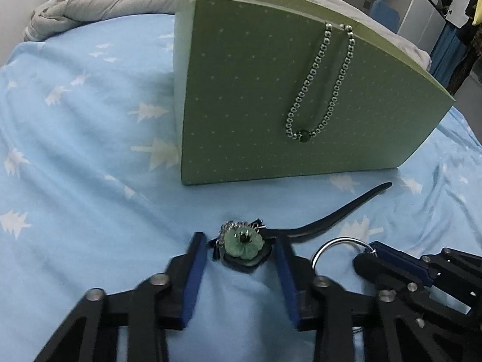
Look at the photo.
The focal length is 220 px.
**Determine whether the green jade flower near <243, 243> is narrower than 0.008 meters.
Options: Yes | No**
No

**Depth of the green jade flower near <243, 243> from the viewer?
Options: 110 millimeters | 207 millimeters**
110 millimeters

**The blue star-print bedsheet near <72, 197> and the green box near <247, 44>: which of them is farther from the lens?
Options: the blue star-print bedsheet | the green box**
the blue star-print bedsheet

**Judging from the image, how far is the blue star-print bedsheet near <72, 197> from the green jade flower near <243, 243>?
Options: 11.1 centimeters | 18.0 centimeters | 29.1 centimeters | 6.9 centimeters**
11.1 centimeters

